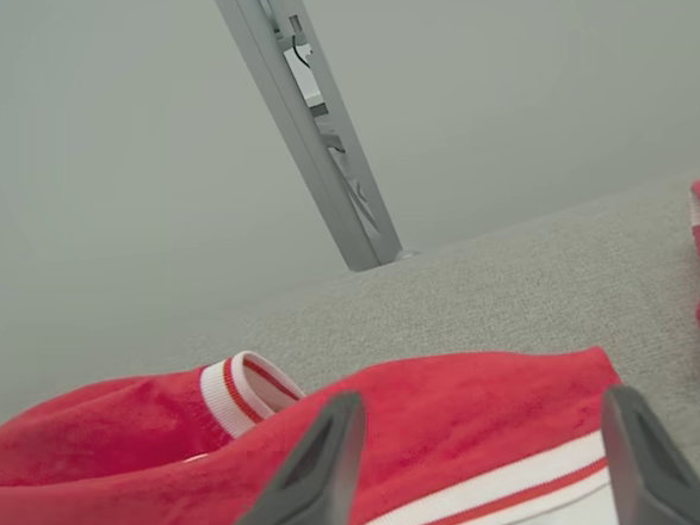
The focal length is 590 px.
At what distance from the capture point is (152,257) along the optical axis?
28.79 inches

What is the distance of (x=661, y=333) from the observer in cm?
21.6

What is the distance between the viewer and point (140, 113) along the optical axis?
65.1 cm

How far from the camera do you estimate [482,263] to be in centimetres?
34.0

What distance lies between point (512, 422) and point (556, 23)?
506 mm

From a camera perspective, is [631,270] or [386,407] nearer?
[386,407]

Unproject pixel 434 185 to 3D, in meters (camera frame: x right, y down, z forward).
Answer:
(0.093, -0.085, 0.656)

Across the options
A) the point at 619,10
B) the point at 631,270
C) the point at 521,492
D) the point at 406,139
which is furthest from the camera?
the point at 406,139

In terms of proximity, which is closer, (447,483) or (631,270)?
(447,483)

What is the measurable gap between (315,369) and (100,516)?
13.4 cm

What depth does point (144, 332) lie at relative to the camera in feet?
2.566

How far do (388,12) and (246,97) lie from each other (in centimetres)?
16.4

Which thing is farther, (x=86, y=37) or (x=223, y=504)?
(x=86, y=37)

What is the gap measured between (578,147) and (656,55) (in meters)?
0.116

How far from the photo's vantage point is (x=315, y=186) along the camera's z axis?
673 millimetres

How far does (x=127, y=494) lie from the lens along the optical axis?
17.6 cm

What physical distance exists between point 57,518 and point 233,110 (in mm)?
511

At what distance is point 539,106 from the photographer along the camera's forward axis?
59.7 centimetres

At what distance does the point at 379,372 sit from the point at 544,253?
0.545 feet

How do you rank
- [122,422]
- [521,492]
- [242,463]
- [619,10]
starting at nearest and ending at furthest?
[521,492]
[242,463]
[122,422]
[619,10]

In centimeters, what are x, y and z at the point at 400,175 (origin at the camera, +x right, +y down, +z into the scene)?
(5.6, -9.4, 65.8)

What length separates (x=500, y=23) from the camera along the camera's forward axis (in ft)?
1.854

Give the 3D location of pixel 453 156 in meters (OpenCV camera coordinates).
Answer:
(0.111, -0.113, 0.637)
